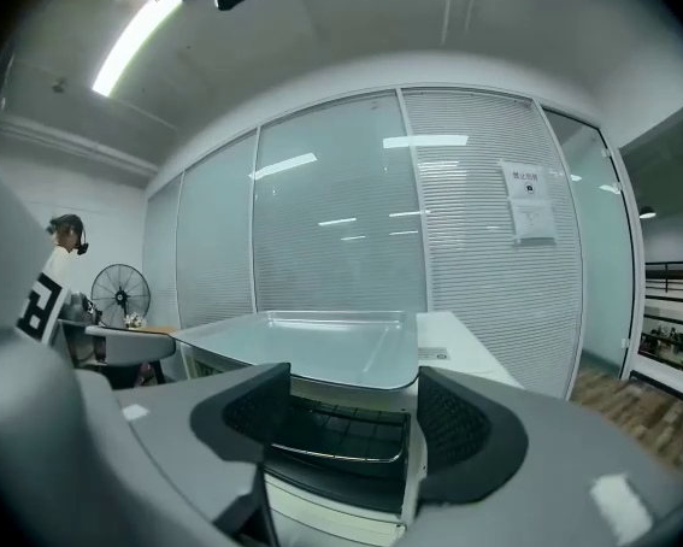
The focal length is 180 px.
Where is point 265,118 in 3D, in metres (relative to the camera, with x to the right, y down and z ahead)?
(-0.633, -1.258, 1.177)

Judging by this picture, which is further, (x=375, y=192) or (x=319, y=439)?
(x=375, y=192)

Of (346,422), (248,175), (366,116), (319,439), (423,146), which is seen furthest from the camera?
(248,175)

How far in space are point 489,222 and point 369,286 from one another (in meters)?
0.722

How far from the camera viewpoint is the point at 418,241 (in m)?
0.863

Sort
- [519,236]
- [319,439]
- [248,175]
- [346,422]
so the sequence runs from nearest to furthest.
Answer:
[319,439]
[346,422]
[519,236]
[248,175]

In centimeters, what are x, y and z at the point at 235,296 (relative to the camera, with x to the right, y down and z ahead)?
(-76.4, 16.5, 121.1)

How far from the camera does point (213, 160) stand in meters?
1.342

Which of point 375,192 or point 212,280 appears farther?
point 212,280

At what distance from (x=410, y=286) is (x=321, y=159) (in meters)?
0.923

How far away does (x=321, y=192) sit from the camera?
102.6 centimetres

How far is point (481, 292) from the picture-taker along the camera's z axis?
762 millimetres

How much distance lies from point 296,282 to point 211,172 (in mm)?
1350

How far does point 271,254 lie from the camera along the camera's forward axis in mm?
1120

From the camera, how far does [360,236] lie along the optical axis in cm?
95.2

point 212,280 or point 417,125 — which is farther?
point 212,280

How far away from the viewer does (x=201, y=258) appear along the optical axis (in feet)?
4.381

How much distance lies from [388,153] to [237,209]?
1.089 meters

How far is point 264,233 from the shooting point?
114.0 cm

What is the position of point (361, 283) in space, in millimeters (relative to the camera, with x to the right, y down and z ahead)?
(107, 54, 947)

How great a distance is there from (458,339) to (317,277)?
89.3 cm

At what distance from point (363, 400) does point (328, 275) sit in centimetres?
89.3

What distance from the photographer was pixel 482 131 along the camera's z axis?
742mm
